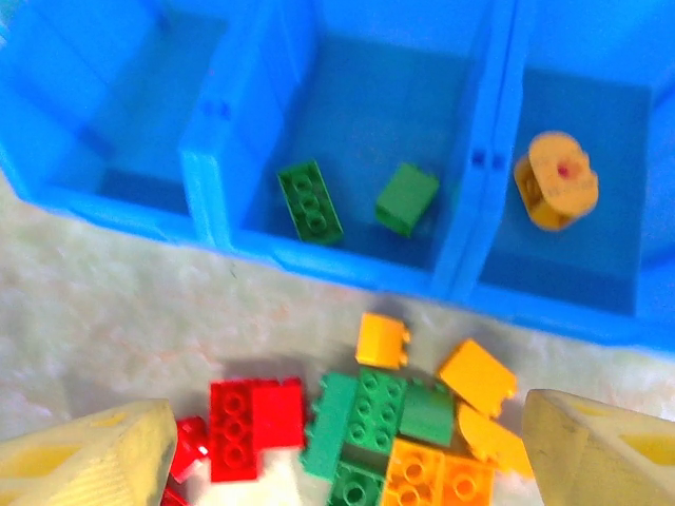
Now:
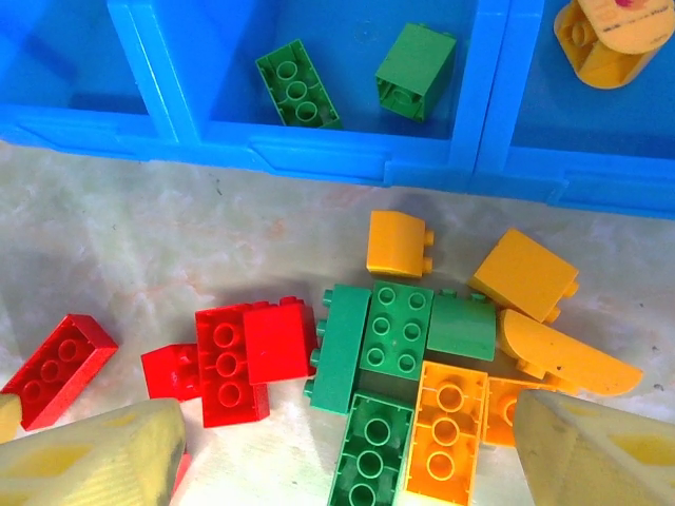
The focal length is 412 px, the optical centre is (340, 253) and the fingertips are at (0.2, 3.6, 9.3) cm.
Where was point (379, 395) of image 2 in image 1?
[358, 465]
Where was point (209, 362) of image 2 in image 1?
[218, 426]
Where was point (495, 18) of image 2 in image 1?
[471, 214]
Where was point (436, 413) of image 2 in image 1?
[402, 483]
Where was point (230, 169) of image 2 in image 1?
[247, 261]
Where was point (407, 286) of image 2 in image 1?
[386, 376]
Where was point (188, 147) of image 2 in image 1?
[220, 248]
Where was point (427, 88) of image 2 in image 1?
[415, 219]
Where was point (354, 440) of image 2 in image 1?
[334, 501]
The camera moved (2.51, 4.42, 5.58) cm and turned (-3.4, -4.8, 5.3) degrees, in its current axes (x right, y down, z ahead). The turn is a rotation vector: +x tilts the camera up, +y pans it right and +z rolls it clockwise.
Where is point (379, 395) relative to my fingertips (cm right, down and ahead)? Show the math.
Same point in image 1: (358, 465)
Lens distortion: small
Without the rotation = (358, 465) rotated by (3.4, 4.8, -5.3) degrees = (410, 433)
Shift in y = 433 - 395 = 38 px
Pixels from centre = 433 - 253 = 180 px
Depth = (focal length * move down - pixels from centre * move ahead) / shift = (412 * 4.42 - 180 * 5.58) / 38 = (1821.04 - 1004.4) / 38 = 816.64 / 38 = 21.5 cm
Right of the camera = (x - centre x) * depth / focal length = (379 - 340) * 21.5 / 412 = 2.0 cm
Down from the camera = (y - centre y) * depth / focal length = (395 - 253) * 21.5 / 412 = 7.4 cm
From the fingertips = (right, down, depth) - fingertips = (2.0, 7.4, 21.5) - (0.2, 3.6, 9.3) = (1.8, 3.8, 12.2) cm
Is that point where the fingertips would close? no
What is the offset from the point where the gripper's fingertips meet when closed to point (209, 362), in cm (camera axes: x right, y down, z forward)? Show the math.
Same point in image 1: (218, 426)
Lens distortion: small
Without the rotation = (218, 426) rotated by (3.4, 4.8, -5.3) degrees = (272, 403)
Shift in x = 272 - 209 = 63 px
Pixels from centre = 272 - 340 = -68 px
Depth = (focal length * move right - pixels from centre * move ahead) / shift = (412 * 2.51 - (-68) * 5.58) / 63 = (1034.12 - (-379.44)) / 63 = 1413.56 / 63 = 22.4 cm
Right of the camera = (x - centre x) * depth / focal length = (209 - 340) * 22.4 / 412 = -7.1 cm
Down from the camera = (y - centre y) * depth / focal length = (362 - 253) * 22.4 / 412 = 5.9 cm
From the fingertips = (right, down, depth) - fingertips = (-7.1, 5.9, 22.4) - (0.2, 3.6, 9.3) = (-7.3, 2.3, 13.1) cm
Is that point where the fingertips would close? no
